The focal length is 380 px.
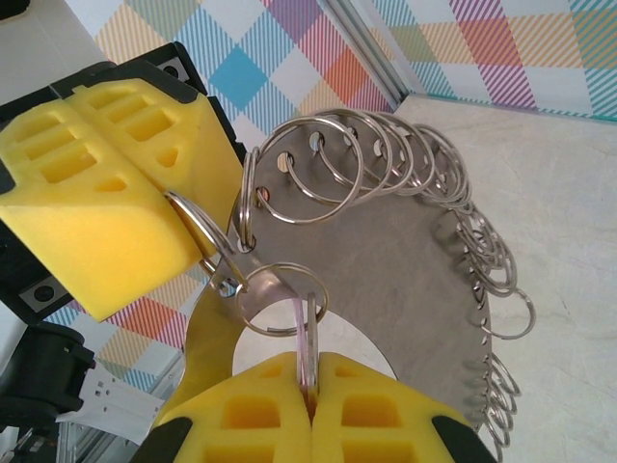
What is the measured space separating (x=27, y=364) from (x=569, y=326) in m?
0.59

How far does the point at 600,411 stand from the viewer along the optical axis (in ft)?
1.24

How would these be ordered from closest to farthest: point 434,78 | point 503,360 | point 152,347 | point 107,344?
point 503,360, point 434,78, point 107,344, point 152,347

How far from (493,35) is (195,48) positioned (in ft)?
1.62

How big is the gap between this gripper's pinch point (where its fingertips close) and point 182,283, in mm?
803

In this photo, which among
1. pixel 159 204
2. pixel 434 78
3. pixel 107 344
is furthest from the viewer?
pixel 107 344

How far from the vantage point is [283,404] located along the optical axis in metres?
0.07

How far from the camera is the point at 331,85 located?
0.83m

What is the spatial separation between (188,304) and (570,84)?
2.695 feet

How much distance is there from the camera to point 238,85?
73.4 centimetres

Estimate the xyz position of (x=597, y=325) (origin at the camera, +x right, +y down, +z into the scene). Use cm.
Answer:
(32.4, 10.2, 41.5)

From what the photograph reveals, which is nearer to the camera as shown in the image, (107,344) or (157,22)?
(157,22)

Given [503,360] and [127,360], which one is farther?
[127,360]

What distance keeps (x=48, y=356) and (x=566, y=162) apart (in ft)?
2.30

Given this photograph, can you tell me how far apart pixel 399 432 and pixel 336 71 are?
0.85 metres

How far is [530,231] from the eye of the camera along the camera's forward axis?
516mm

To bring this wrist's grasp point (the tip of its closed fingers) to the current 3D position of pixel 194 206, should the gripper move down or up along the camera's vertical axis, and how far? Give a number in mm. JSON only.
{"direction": "up", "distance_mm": 40}

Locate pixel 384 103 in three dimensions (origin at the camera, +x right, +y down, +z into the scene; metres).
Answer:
(0.194, -0.312, 0.913)

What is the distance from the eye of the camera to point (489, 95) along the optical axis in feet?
2.25

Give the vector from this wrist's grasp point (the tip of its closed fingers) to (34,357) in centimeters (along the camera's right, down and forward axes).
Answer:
(-28.5, 9.6, 30.2)

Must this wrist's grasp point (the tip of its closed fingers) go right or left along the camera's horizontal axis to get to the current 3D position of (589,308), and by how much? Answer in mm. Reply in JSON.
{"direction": "right", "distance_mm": 324}

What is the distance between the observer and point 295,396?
70mm

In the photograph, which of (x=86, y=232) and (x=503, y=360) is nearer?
(x=86, y=232)

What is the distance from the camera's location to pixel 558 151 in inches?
21.63

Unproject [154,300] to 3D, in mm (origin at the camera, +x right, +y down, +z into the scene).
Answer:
(-327, 148, 828)

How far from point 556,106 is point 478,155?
131 millimetres

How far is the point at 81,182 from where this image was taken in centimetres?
7.2
